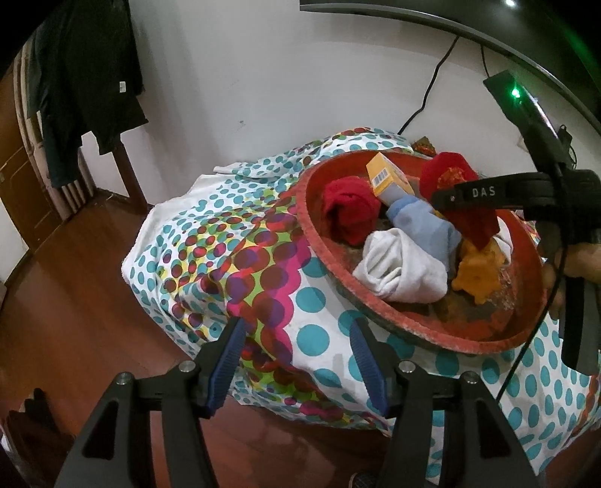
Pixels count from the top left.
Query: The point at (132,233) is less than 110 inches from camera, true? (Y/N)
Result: Y
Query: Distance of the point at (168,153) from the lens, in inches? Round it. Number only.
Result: 32
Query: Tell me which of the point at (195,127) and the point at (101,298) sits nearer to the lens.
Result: point at (195,127)
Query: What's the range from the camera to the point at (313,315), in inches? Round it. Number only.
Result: 7
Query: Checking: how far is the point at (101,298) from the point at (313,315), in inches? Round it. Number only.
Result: 48
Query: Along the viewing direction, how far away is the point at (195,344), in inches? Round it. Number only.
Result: 15
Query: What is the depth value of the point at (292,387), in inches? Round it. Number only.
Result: 9
